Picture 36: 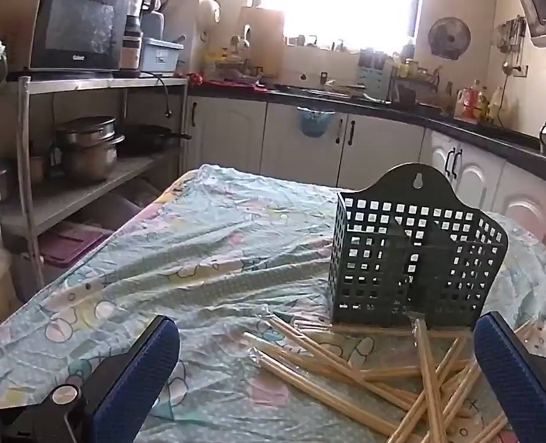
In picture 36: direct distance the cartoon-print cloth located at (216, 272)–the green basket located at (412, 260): 22.5cm
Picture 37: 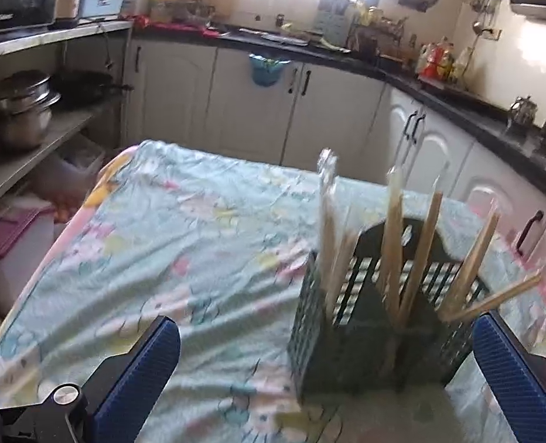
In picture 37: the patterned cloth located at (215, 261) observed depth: 45.0cm
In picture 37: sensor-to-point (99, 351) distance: 30.2cm
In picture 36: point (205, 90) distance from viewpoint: 174.1cm
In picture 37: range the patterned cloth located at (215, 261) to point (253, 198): 18.0cm
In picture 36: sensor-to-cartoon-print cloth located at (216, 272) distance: 42.6cm
